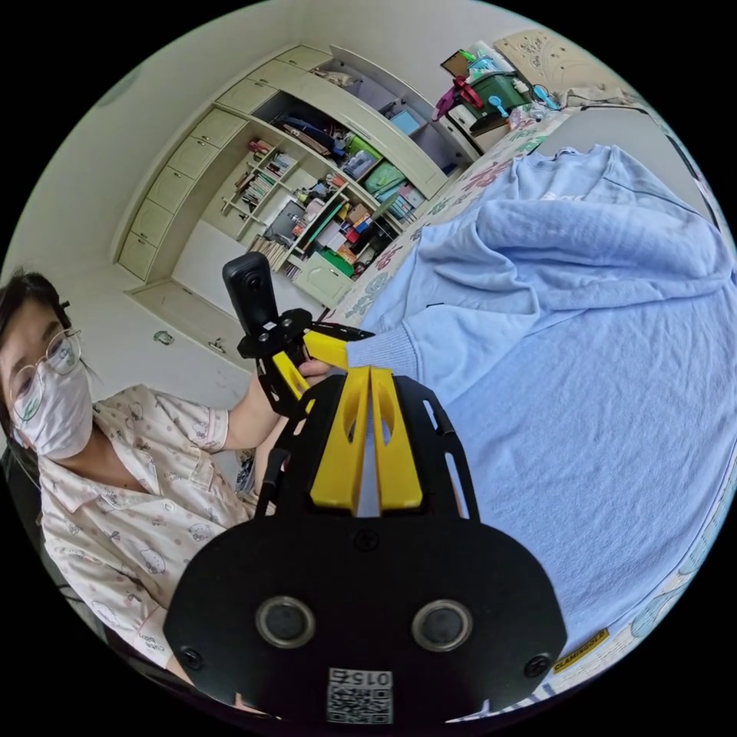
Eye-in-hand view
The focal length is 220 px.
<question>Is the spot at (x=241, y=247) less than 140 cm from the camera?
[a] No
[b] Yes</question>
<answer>[a]</answer>
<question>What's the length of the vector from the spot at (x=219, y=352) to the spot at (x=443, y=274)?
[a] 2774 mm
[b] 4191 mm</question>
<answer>[b]</answer>
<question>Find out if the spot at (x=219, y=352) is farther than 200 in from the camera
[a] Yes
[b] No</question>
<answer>[b]</answer>
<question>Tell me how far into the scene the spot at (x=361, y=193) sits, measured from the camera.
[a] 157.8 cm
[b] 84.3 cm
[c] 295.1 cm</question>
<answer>[c]</answer>
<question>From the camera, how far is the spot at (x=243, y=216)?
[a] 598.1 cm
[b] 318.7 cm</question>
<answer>[b]</answer>
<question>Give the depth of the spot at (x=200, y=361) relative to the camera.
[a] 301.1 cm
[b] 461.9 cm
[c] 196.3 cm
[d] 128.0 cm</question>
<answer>[a]</answer>
